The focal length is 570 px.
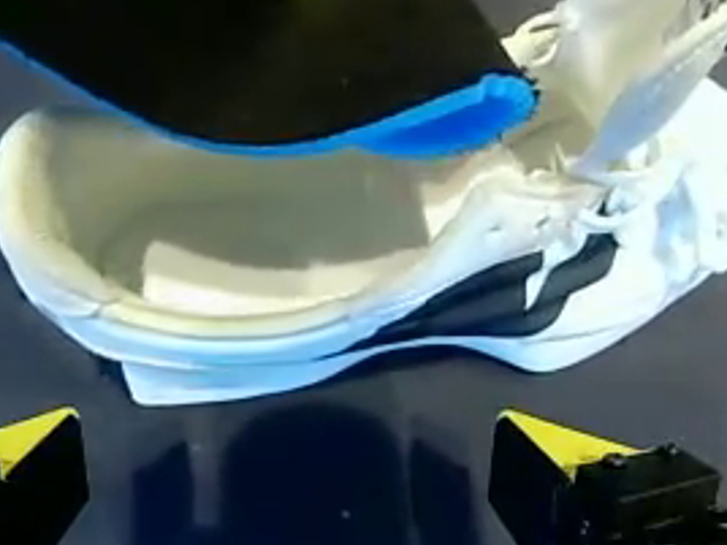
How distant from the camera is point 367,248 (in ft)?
0.640

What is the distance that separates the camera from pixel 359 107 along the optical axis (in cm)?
11.1

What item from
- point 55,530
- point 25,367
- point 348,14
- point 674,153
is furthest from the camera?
point 25,367

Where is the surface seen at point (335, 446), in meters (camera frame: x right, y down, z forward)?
(-0.010, 0.066, 0.210)

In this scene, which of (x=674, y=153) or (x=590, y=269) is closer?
(x=674, y=153)

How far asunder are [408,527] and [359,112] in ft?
0.532

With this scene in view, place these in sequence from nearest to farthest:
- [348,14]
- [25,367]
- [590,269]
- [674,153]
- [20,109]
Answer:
[348,14]
[674,153]
[590,269]
[25,367]
[20,109]

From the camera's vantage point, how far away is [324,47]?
11.3 cm

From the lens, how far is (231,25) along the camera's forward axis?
0.322ft

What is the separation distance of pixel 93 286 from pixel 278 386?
0.324ft

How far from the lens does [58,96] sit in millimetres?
234

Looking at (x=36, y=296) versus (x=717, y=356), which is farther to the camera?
(x=717, y=356)

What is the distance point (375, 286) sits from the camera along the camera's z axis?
129mm

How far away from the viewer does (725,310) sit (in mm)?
236

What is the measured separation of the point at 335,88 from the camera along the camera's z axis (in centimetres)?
11.2

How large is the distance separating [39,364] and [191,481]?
3.12 inches

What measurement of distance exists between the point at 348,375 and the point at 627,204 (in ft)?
0.391

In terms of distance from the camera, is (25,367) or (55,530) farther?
(25,367)

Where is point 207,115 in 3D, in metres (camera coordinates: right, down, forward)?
(-0.027, -0.028, 0.096)

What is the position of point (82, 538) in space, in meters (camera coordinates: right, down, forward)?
(-0.108, 0.111, 0.192)

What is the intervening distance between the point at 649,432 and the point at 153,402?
20.5cm

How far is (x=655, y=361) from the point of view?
0.748ft

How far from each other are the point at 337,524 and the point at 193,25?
181mm
